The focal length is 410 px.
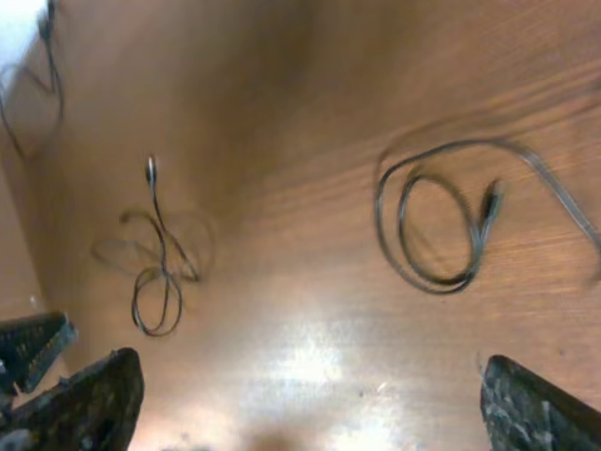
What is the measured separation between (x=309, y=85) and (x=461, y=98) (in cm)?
13.2

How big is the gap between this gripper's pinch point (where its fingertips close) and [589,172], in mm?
224

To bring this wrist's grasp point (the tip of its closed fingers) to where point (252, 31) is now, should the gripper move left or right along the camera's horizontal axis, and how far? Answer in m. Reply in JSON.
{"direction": "left", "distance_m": 0.048}

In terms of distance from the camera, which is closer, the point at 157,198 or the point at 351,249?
the point at 351,249

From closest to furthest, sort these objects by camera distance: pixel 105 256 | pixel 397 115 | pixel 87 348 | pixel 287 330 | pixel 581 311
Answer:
1. pixel 581 311
2. pixel 397 115
3. pixel 287 330
4. pixel 105 256
5. pixel 87 348

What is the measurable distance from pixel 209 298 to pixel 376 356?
236 millimetres

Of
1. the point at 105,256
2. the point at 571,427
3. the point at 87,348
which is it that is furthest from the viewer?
the point at 87,348

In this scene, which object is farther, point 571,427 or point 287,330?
point 287,330

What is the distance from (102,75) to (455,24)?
1.636 feet

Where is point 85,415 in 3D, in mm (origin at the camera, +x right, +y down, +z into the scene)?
(-39, 35, 76)

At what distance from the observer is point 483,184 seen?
0.271 metres

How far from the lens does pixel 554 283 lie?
0.835ft

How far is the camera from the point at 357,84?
1.042 feet

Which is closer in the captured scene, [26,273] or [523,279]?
[523,279]

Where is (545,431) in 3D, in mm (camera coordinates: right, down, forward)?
(44, 37, 70)

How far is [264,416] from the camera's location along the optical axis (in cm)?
48.9

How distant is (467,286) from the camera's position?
29.2 centimetres

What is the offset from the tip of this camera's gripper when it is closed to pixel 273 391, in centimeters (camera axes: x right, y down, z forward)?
(-3.4, 15.6, 37.3)

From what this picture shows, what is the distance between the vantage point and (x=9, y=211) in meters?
0.940

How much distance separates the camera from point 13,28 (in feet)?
2.182

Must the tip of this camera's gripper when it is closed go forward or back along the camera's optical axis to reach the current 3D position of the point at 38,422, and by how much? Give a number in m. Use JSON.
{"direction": "back", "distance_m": 0.031}

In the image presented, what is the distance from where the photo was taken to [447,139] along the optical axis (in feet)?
0.920

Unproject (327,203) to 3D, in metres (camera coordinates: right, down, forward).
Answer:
(0.024, -0.019, 0.361)

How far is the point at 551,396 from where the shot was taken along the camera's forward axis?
70mm

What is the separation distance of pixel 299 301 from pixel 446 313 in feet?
0.495

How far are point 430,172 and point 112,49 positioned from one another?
1.536 feet

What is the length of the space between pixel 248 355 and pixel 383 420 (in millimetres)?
181
